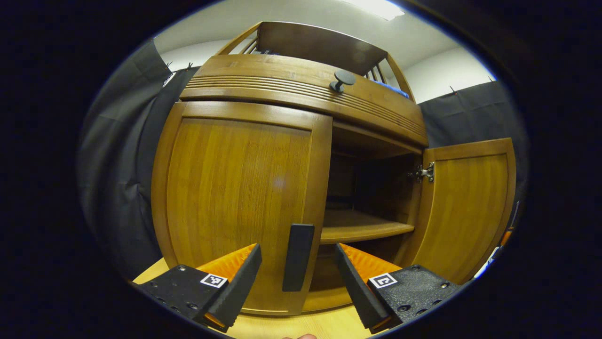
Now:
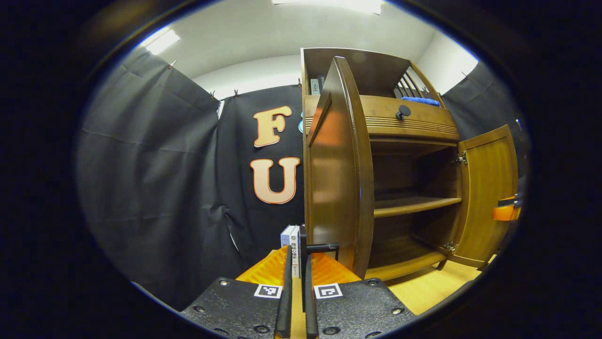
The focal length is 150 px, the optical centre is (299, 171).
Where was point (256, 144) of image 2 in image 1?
hidden
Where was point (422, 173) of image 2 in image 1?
[361, 183]
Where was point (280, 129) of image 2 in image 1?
hidden
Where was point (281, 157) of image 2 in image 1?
hidden
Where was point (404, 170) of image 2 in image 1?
[338, 175]
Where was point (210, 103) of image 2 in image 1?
[161, 73]
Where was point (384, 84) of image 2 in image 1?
hidden
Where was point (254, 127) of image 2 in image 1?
hidden
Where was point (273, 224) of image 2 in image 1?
hidden
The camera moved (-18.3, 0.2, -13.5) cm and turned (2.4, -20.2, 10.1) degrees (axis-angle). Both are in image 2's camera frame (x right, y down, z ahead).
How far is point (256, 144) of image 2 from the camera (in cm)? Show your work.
Match in image 1: hidden, so can't triangulate
Depth ≈ 98.1 cm
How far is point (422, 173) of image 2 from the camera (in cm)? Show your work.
Match in image 1: (361, 183)
Lens distortion: too large to triangulate
Depth ≈ 55.5 cm
